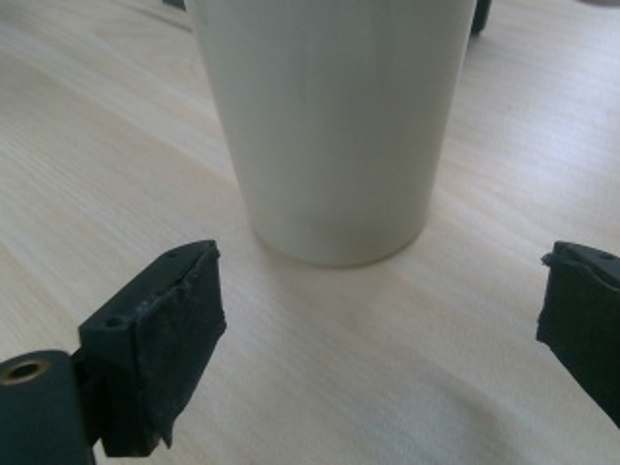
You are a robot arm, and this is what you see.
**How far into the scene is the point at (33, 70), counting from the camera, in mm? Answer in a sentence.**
The point at (33, 70) lies at roughly 275 mm from the camera.

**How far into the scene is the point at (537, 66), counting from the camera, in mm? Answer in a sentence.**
The point at (537, 66) lies at roughly 246 mm from the camera.

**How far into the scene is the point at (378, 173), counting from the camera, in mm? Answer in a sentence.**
The point at (378, 173) lies at roughly 129 mm from the camera.

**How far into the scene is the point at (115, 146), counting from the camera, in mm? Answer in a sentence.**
The point at (115, 146) lies at roughly 216 mm from the camera.

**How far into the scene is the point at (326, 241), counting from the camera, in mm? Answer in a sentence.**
The point at (326, 241) lies at roughly 149 mm from the camera.

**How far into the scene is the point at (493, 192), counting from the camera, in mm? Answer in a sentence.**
The point at (493, 192) lies at roughly 178 mm from the camera.

